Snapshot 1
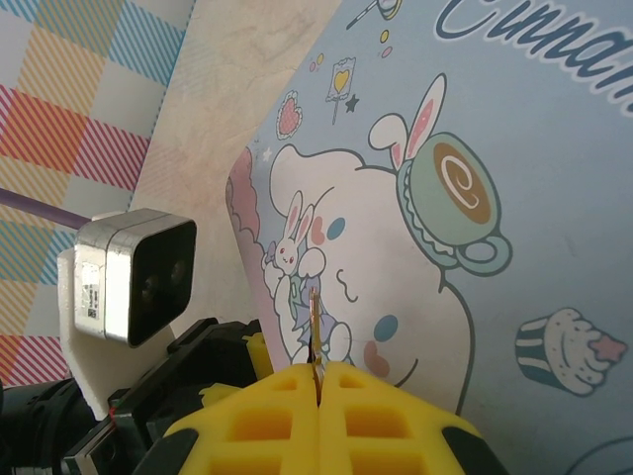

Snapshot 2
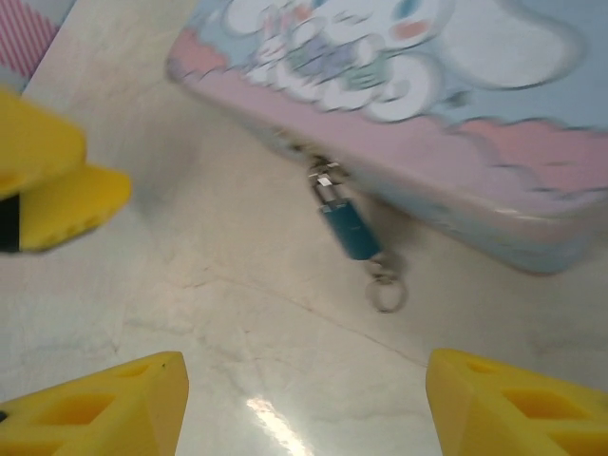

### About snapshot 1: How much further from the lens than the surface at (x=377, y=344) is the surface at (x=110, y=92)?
18.6in

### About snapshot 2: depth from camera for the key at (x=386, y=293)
6.4in

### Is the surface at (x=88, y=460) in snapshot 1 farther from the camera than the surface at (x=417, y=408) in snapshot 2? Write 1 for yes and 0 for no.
0

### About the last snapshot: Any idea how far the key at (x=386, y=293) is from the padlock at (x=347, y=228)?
1.5in

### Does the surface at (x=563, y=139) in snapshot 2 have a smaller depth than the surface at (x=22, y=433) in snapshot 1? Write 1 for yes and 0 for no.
1

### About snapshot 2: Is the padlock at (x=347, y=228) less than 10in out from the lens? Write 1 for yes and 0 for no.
1

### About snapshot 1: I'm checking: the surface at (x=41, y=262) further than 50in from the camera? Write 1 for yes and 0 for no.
0

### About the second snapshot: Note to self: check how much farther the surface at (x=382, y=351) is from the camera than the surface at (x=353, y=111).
2.0in

